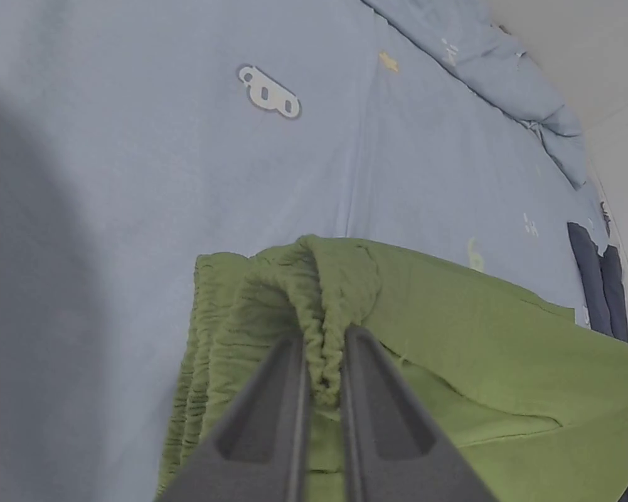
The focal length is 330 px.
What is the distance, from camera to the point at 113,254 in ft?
0.411

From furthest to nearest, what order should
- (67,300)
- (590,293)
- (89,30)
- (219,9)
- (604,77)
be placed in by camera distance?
(604,77), (590,293), (219,9), (89,30), (67,300)

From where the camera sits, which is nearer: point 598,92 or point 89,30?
point 89,30

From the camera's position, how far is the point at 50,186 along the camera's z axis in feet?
0.372

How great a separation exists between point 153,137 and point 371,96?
201 mm

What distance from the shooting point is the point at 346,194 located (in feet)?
0.701

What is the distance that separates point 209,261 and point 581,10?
5.998ft

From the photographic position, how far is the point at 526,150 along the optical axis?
0.523 metres

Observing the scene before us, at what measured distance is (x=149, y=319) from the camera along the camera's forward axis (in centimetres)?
12.9

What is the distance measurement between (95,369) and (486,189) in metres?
0.394

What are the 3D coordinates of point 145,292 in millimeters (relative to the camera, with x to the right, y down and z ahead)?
(-70, 20, 130)

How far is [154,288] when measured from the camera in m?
0.133

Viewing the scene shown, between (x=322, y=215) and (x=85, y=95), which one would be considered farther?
(x=322, y=215)

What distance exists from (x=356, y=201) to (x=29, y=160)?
18.7cm

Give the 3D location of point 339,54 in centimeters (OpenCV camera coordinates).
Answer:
(2.4, -18.0, 26.2)

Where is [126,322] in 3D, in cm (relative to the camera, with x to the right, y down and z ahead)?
(-7.5, 3.2, 12.3)

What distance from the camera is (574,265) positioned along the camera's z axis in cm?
49.5

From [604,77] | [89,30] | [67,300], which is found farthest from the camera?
[604,77]

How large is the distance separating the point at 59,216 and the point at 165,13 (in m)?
0.151

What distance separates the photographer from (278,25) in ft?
0.738

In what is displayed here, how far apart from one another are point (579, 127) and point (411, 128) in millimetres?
704

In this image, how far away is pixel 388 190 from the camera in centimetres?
24.2

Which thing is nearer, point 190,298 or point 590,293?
point 190,298
